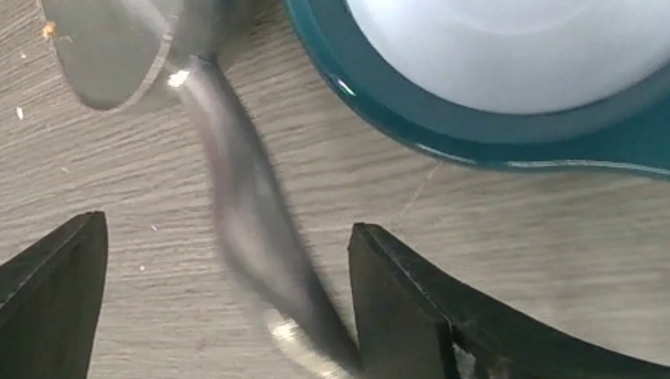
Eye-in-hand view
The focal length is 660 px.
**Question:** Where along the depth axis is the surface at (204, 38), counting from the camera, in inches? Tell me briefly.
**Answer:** Seen from the camera, the surface at (204, 38) lies at a depth of 7.4 in.

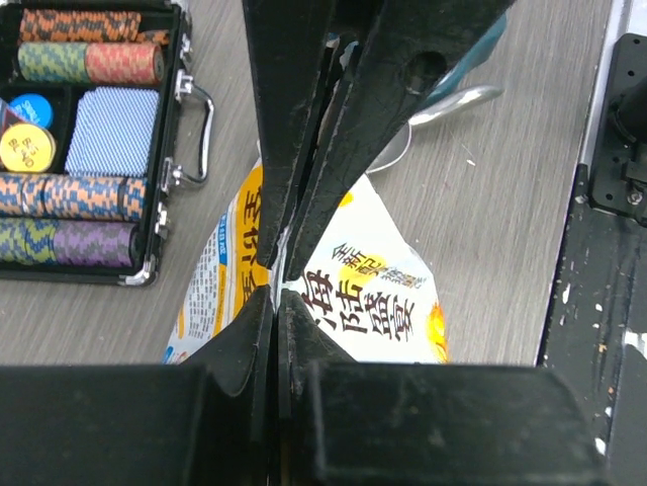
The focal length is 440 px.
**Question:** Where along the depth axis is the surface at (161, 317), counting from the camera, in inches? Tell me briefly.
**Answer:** Seen from the camera, the surface at (161, 317) lies at a depth of 15.1 in.

